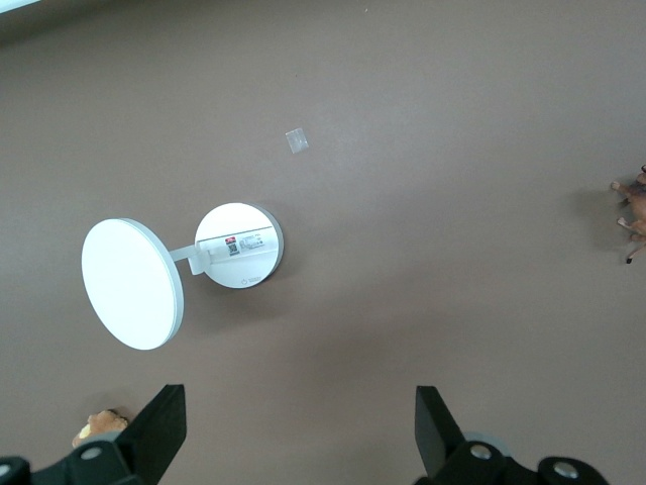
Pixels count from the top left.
Report the distance the white round-based stand located at 239,246 lies ahead of the fingertips along the gripper's heading.
About 0.379 m.
To center the white round-based stand located at 239,246 on the gripper's axis, what sideways and vertical motion is required?
Translate 0.109 m left and 0.030 m up.
